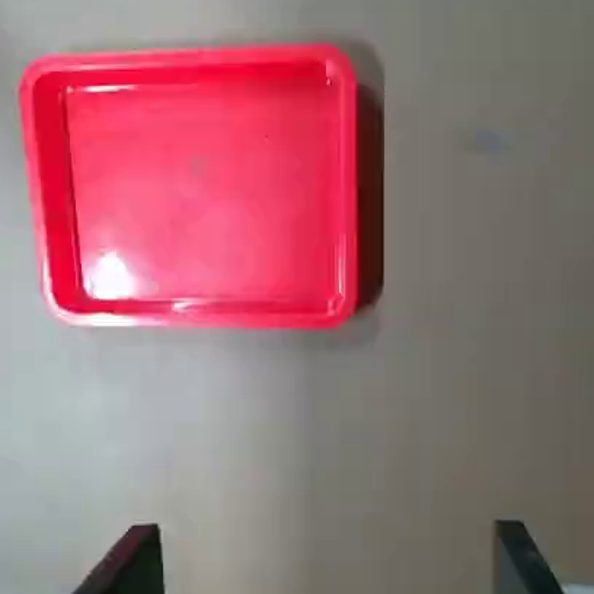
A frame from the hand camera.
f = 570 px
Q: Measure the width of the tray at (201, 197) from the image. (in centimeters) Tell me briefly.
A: The tray at (201, 197) is roughly 35.4 cm across.
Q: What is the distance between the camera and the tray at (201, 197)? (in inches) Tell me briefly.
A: The z-distance from the camera to the tray at (201, 197) is 22.5 in.
